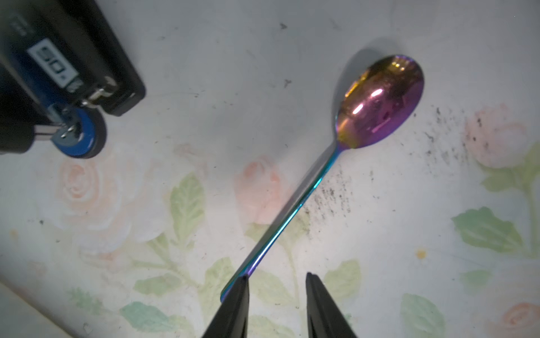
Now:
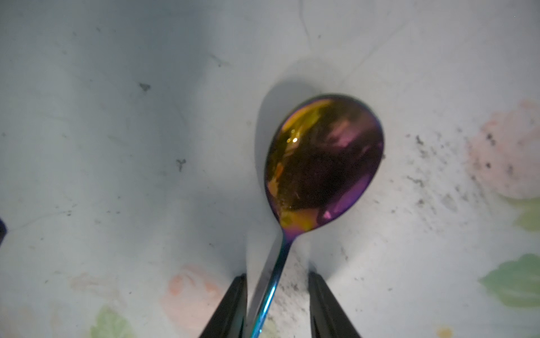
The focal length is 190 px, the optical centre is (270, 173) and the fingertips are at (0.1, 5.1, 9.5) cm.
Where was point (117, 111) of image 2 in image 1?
[259, 36]
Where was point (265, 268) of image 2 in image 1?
[314, 167]
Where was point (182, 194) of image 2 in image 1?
[279, 104]
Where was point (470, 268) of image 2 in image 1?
[448, 208]
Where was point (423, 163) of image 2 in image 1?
[437, 126]
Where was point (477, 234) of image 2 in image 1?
[458, 184]
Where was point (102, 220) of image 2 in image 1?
[217, 107]
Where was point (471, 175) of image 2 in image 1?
[463, 142]
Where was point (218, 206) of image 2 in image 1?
[300, 119]
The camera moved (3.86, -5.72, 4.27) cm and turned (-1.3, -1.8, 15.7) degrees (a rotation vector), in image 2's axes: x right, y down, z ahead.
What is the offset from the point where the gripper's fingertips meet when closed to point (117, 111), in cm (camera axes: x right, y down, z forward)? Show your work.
Match in image 1: (259, 36)
Lens distortion: small
With the camera's turn undone = (259, 36) rotated by (1.3, 1.8, -15.7) degrees = (227, 37)
Disparity in x = 227 - 117 = 110 px
Pixels from centre = 227 - 270 = -43 px
Depth = (focal length * move right - pixels from centre * move ahead) / disparity = (190 * 3.86 - (-43) * 4.27) / 110 = (733.4 - (-183.61)) / 110 = 917.01 / 110 = 8.3 cm
Right of the camera ~ -6.8 cm
Down from the camera ~ -2.5 cm
Offset = (right, down, depth) - fingertips = (-6.8, -2.5, 8.3) - (0.1, 5.1, 9.5) = (-6.9, -7.6, -1.2) cm
Between the fingers? no
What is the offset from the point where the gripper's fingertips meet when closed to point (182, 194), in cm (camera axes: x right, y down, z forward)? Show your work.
Match in image 1: (279, 104)
Lens distortion: small, but non-square pixels can throw off triangulation
Depth by eye ~ 8.8 cm
Right of the camera = (x - centre x) * depth / focal length = (182 - 270) * 8.8 / 190 = -4.1 cm
Down from the camera = (y - centre y) * depth / focal length = (194 - 173) * 8.8 / 190 = 1.0 cm
Offset = (right, down, depth) - fingertips = (-4.1, 1.0, 8.8) - (0.1, 5.1, 9.5) = (-4.2, -4.1, -0.7) cm
Between the fingers? no
